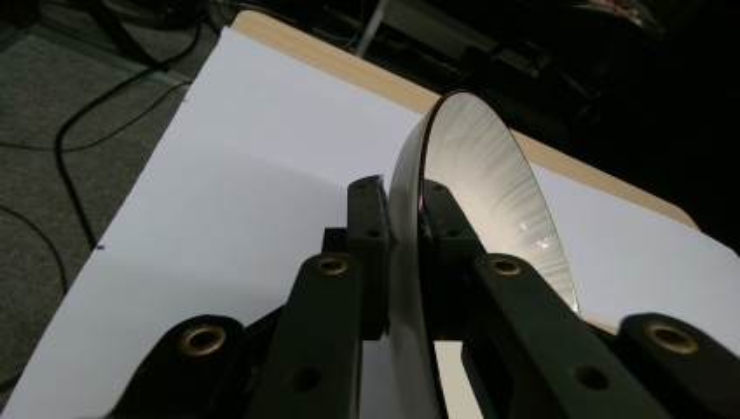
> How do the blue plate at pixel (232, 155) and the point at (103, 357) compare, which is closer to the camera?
No blue plate in view, so I can't say.
